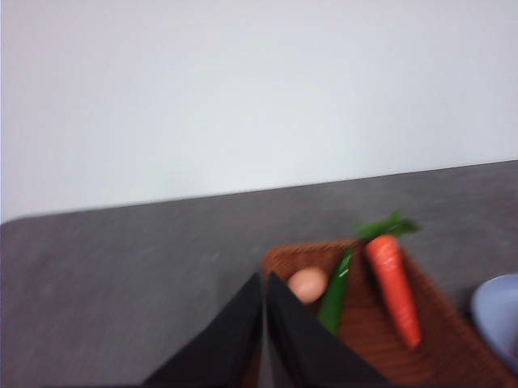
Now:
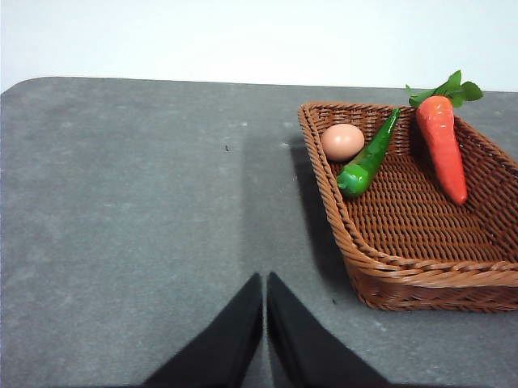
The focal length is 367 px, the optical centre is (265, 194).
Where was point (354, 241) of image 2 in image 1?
out of view
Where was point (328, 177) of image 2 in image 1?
hidden
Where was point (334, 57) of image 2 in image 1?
[289, 163]
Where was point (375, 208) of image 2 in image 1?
hidden
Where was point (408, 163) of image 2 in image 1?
[365, 298]
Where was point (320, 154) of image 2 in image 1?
hidden
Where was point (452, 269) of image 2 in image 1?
out of view
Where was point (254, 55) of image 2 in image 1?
[216, 171]
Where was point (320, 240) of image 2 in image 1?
out of view
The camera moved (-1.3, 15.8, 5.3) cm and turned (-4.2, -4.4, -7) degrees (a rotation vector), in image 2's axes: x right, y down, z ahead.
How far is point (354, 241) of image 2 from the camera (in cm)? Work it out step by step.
Match in image 1: out of view, so can't triangulate
Depth ≈ 23.6 cm
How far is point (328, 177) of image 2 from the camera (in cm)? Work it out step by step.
Match in image 1: hidden, so can't triangulate
Depth ≈ 30.5 cm
